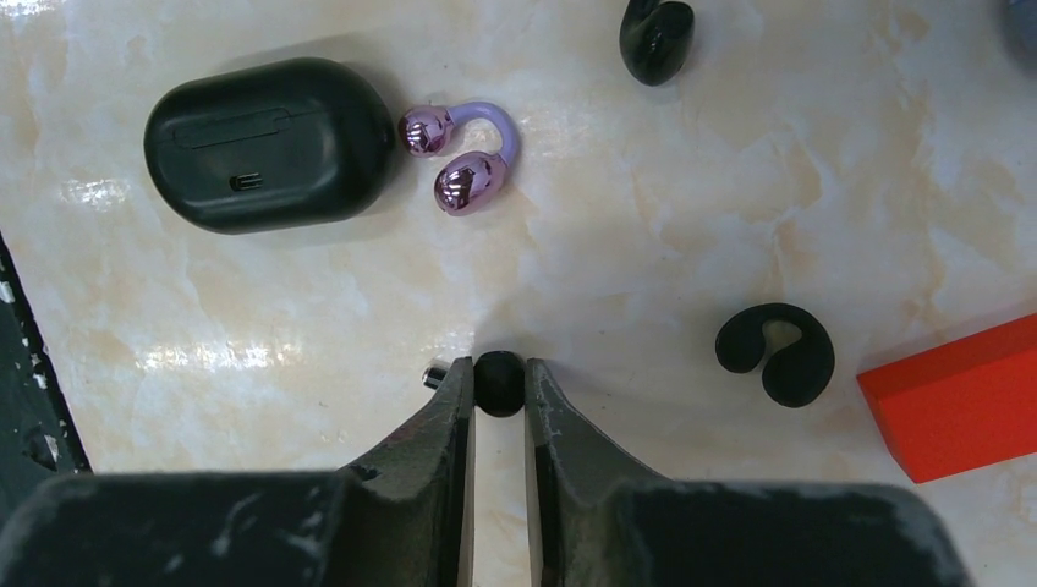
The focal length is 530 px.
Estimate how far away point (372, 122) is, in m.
0.125
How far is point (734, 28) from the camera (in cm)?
11.7
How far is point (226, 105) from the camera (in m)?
0.124
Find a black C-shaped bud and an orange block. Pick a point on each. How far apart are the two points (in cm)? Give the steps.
Black C-shaped bud: at (657, 29), depth ~ 11.2 cm
Orange block: at (952, 398), depth ~ 11.9 cm
Gap in the image plane ~ 10.5 cm
Depth gap = 11.9 - 11.2 = 0.7 cm
Distance = sqrt(gap in the image plane**2 + depth gap**2) = sqrt(10.5**2 + 0.7**2) = 10.5 cm
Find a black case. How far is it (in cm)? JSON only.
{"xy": [272, 137], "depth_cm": 12.3}
